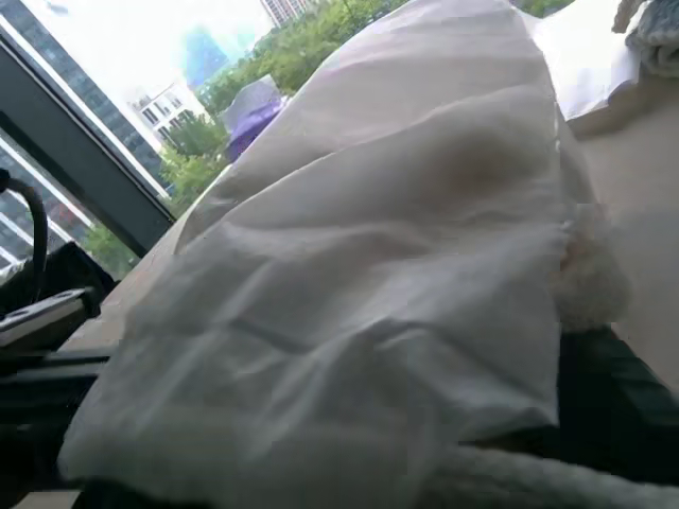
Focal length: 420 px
More than 30 millimetres between the camera and the surface at <169, 452>?
Yes
What's the distance from my viewpoint to the surface at <481, 491>?
The surface at <481, 491> lies at roughly 52 millimetres from the camera.
Need depth of the surface at <211, 378> from the camera.
The camera's distance to the surface at <211, 378> comes out to 65 millimetres.
If you measured straight from the surface at <331, 190> to the surface at <459, 168> with a ruler, what would you get?
The distance from the surface at <331, 190> to the surface at <459, 168> is 23 millimetres.
Depth reading at the surface at <64, 357>?
The camera depth at the surface at <64, 357> is 92 millimetres.
